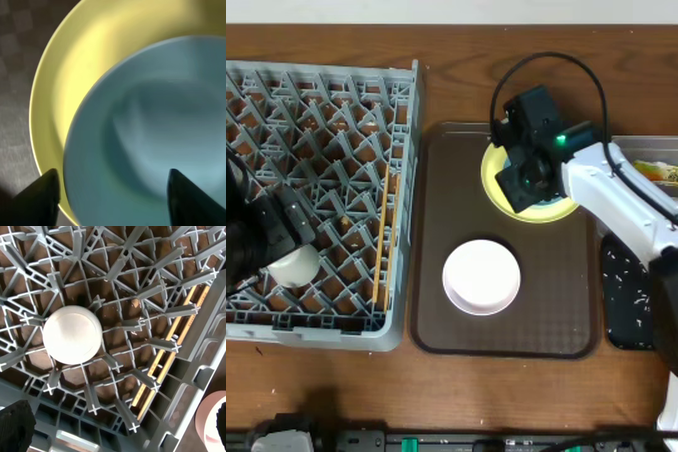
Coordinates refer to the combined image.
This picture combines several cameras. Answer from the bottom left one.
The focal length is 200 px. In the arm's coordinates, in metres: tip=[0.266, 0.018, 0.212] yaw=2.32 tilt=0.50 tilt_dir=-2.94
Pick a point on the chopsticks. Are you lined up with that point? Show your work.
Chopsticks: at (186, 329)
Spot straight below the gripper: (85, 356)
Error right in the image ≈ 0.157 m
Error up in the image ≈ 0.042 m
Image right, in the arm's axes = (cos(yaw), sin(yaw)) = (cos(2.32), sin(2.32)) = (-0.681, 0.732)
Image up, in the arm's axes = (-sin(yaw), cos(yaw)) = (-0.732, -0.681)
Move = error right × image right + error up × image up = 0.157 × (-0.681, 0.732) + 0.042 × (-0.732, -0.681) = (-0.138, 0.086) m
Goal = tip + move = (0.266, 0.018) + (-0.138, 0.086) = (0.128, 0.104) m
Distance to move = √((-0.138)² + 0.086²) = 0.163 m
Lined up (within 0.02 m)? 0.163 ≥ 0.02, so no
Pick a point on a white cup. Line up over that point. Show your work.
White cup: at (72, 334)
Spot straight below the gripper: (85, 356)
Error right in the image ≈ -0.020 m
Error up in the image ≈ 0.034 m
Image right, in the arm's axes = (cos(yaw), sin(yaw)) = (cos(2.32), sin(2.32)) = (-0.681, 0.732)
Image up, in the arm's axes = (-sin(yaw), cos(yaw)) = (-0.732, -0.681)
Move = error right × image right + error up × image up = -0.020 × (-0.681, 0.732) + 0.034 × (-0.732, -0.681) = (-0.011, -0.038) m
Goal = tip + move = (0.266, 0.018) + (-0.011, -0.038) = (0.255, -0.020) m
Distance to move = √((-0.011)² + (-0.038)²) = 0.040 m
Lined up before moving (within 0.02 m)? 0.040 ≥ 0.02, so no
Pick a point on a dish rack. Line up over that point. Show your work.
Dish rack: at (218, 301)
Spot straight below the gripper: (85, 356)
Error right in the image ≈ 0.190 m
Error up in the image ≈ 0.084 m
Image right, in the arm's axes = (cos(yaw), sin(yaw)) = (cos(2.32), sin(2.32)) = (-0.681, 0.732)
Image up, in the arm's axes = (-sin(yaw), cos(yaw)) = (-0.732, -0.681)
Move = error right × image right + error up × image up = 0.190 × (-0.681, 0.732) + 0.084 × (-0.732, -0.681) = (-0.191, 0.082) m
Goal = tip + move = (0.266, 0.018) + (-0.191, 0.082) = (0.075, 0.100) m
Distance to move = √((-0.191)² + 0.082²) = 0.208 m
Lined up before moving (within 0.02 m)? 0.208 ≥ 0.02, so no
